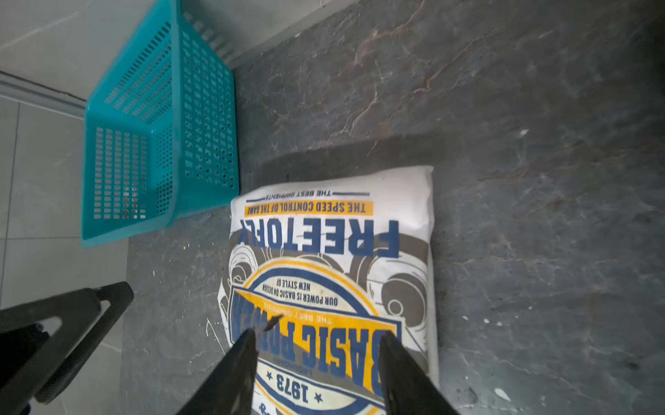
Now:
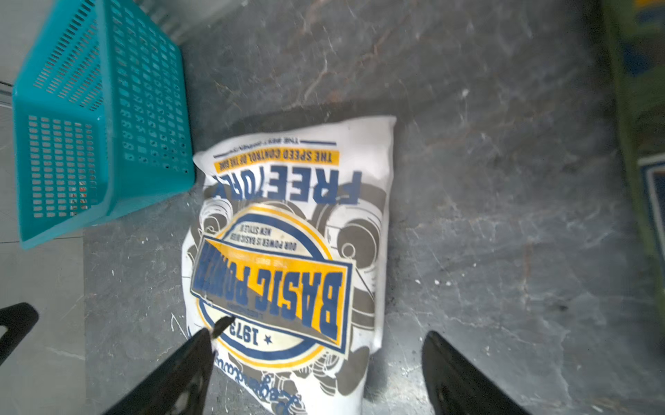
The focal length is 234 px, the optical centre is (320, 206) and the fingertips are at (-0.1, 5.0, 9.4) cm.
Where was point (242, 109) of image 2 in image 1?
[289, 132]
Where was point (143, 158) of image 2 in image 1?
[199, 174]
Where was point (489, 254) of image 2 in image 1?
[547, 298]
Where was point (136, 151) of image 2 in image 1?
[194, 168]
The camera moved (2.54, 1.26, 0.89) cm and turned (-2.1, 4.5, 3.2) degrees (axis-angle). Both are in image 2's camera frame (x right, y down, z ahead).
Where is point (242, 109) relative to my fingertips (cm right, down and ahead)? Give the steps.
In image 1: (289, 132)
Lens distortion: small
With the camera's turn undone = (289, 132) rotated by (2.1, -4.5, -3.2) degrees = (265, 124)
Disparity in x = 265 - 242 = 23 px
Pixels from centre = 265 - 320 = -55 px
Depth = (focal length · move right - pixels from centre · move ahead) / disparity = (234 · 2.54 - (-55) · 0.89) / 23 = (594.36 - (-48.95)) / 23 = 643.31 / 23 = 28.0 cm
Right of the camera ≈ -9.2 cm
Down from the camera ≈ -11.0 cm
Offset = (right, down, depth) - fingertips = (-9.2, -11.0, 28.0) - (-0.1, 5.0, 9.4) = (-9.1, -16.0, 18.6) cm
Between the fingers? no
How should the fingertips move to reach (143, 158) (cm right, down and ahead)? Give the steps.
In image 1: (199, 174)
Lens distortion: small
With the camera's turn undone = (199, 174) rotated by (2.1, -4.5, -3.2) degrees = (172, 171)
Disparity in x = 172 - 143 = 29 px
Pixels from centre = 172 - 320 = -148 px
Depth = (focal length · move right - pixels from centre · move ahead) / disparity = (234 · 2.54 - (-148) · 0.89) / 29 = (594.36 - (-131.72)) / 29 = 726.08 / 29 = 25.0 cm
Right of the camera ≈ -18.9 cm
Down from the camera ≈ -4.9 cm
Offset = (right, down, depth) - fingertips = (-18.9, -4.9, 25.0) - (-0.1, 5.0, 9.4) = (-18.8, -9.9, 15.6) cm
Between the fingers? no
